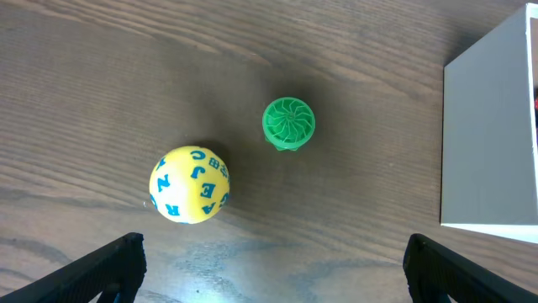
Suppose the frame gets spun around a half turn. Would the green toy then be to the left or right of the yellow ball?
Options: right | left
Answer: left
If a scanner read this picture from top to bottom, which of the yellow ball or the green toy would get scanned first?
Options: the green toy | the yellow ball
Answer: the green toy
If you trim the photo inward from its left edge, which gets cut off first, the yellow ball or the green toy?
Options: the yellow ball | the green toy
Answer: the yellow ball
